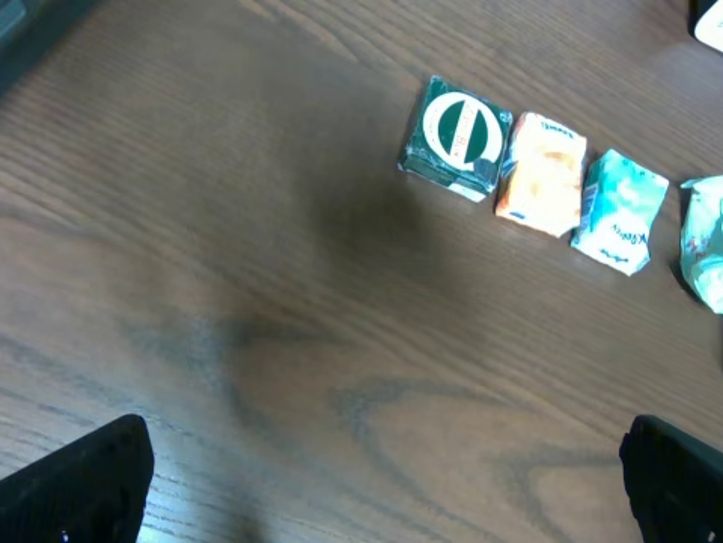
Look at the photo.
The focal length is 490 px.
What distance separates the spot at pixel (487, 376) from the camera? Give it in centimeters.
30.0

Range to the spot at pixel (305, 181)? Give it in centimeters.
30.4

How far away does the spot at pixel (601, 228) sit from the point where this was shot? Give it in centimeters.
31.7

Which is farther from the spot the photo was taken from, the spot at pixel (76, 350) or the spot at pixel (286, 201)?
spot at pixel (286, 201)

